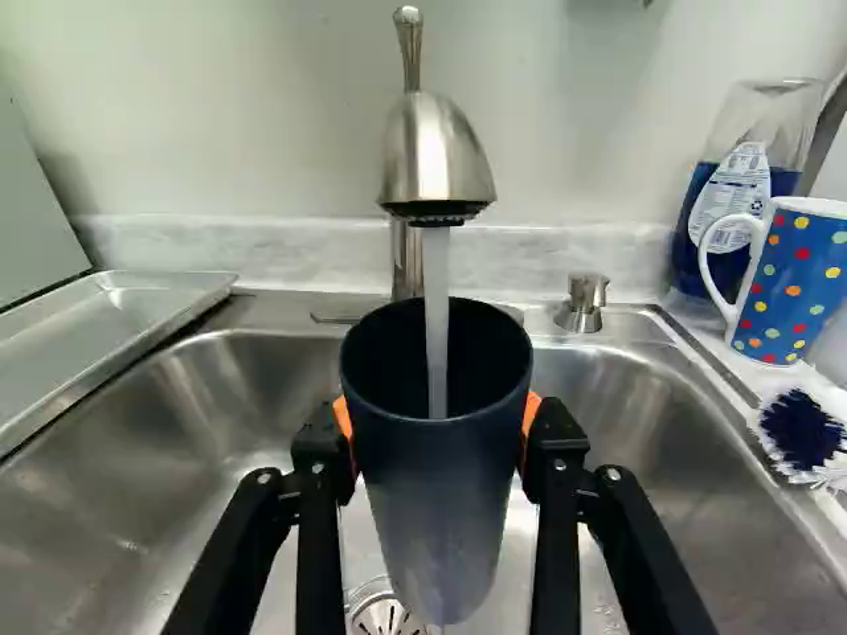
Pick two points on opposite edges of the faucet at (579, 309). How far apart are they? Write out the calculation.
Real span: about 6.5 cm
Endpoints: (576, 331), (586, 272)
Apparent span = sqrt((586 - 576)^2 + (331 - 272)^2) = 60 px
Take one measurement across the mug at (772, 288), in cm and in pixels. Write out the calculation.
Real span: about 15.1 cm
Endpoints: (772, 200), (772, 364)
Apparent span = 364 - 200 = 164 px
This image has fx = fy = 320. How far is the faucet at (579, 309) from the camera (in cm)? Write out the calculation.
Distance from the camera = focal length * real span / apparent span = 320 * 6.5 / 60 = 34.7 cm
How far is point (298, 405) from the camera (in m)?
0.401
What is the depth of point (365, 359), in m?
0.129
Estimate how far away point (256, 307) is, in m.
0.414
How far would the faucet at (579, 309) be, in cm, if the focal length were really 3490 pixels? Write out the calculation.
Distance from the camera = focal length * real span / apparent span = 3490 * 6.5 / 60 = 378.1 cm
